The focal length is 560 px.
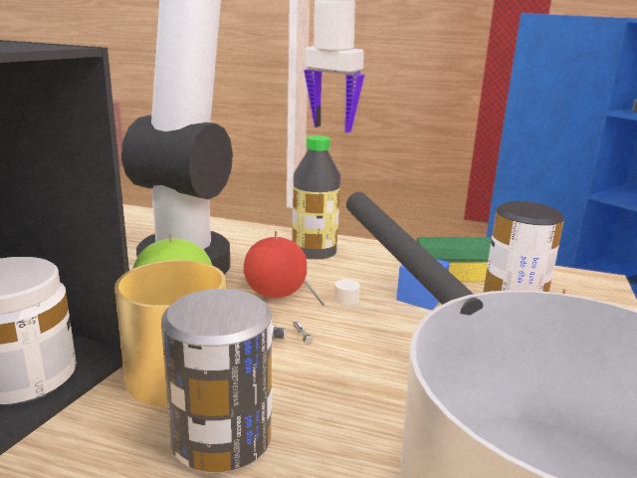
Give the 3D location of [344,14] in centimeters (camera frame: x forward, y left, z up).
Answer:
(93.6, -4.4, 37.4)

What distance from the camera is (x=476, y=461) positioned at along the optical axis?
0.267 metres

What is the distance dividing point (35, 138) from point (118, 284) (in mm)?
146

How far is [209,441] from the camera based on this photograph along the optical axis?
375 mm

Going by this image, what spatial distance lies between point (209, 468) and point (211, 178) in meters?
0.339

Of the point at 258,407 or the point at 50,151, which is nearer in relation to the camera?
the point at 258,407

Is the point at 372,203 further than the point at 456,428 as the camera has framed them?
Yes

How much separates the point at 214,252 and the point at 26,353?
26.6 centimetres

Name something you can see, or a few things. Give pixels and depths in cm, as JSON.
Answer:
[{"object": "cap", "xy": [346, 292], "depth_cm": 61.8}, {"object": "bottle", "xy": [317, 200], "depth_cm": 70.9}, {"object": "can", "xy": [218, 378], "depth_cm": 35.7}]

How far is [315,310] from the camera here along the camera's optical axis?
0.612 metres

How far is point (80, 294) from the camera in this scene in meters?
0.516

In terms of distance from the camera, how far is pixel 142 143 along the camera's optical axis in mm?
613

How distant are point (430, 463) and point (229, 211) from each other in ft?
8.707

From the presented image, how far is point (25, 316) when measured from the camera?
16.43 inches

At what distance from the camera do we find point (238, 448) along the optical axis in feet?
1.254

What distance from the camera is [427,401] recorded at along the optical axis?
296mm

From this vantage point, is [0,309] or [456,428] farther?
[0,309]

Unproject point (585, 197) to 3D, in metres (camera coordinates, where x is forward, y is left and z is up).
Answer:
(1.646, -0.784, 0.121)
